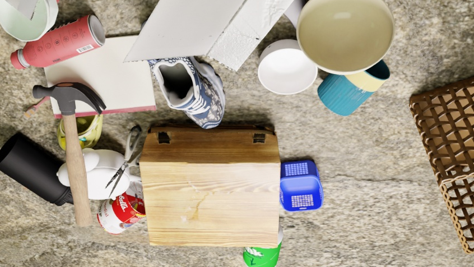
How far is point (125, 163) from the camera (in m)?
1.075
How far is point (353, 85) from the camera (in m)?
0.894
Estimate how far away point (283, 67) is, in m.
0.908
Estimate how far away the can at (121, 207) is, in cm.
121.8
